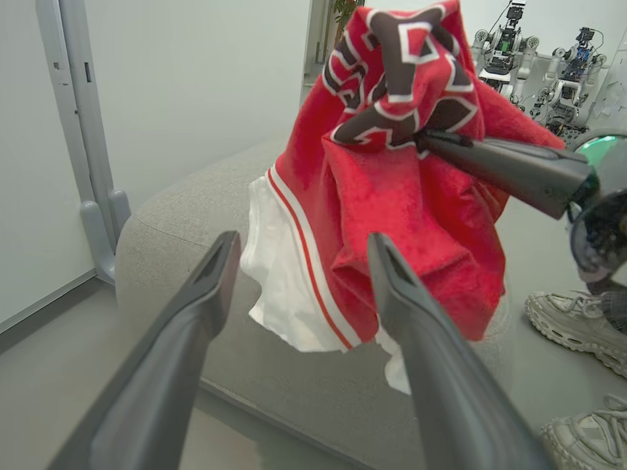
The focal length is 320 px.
Could you estimate how far the point at x=540, y=257 is from the camera?
119 cm

Could you estimate how far the point at x=403, y=156 is from the camera?
18 cm

Could you estimate how far the point at x=21, y=374 is from the camera?
55 cm

Could you estimate how far the point at x=365, y=219 is from the camera?
17 cm

Could you estimate how far the point at x=265, y=27 is from the camera?
108 cm

Could you estimate how far the point at x=571, y=91 is from the camera?
229 cm

What's the depth to the point at x=132, y=52?
67 cm

Please determine how far apart the point at x=21, y=374 and the point at x=132, y=52 are.
70 cm

